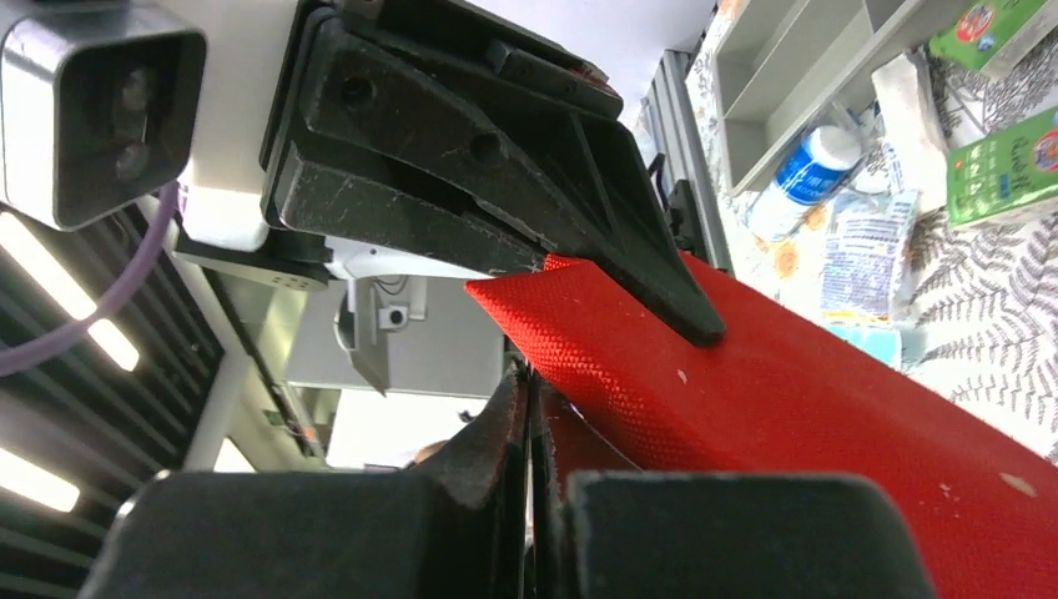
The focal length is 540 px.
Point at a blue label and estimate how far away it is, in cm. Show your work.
Pixel: (806, 180)
Endpoints: (789, 161), (827, 193)
Size in the image = √((827 − 789)² + (193 − 161)²) = 50 px
Physical size ≈ 3.0 cm
Distance from the camera = focal length × physical size ÷ size in the image = 540 × 3.0 ÷ 50 = 32.4 cm
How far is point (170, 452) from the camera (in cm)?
362.4
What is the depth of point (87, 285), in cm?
279.5
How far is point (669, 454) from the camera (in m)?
0.10
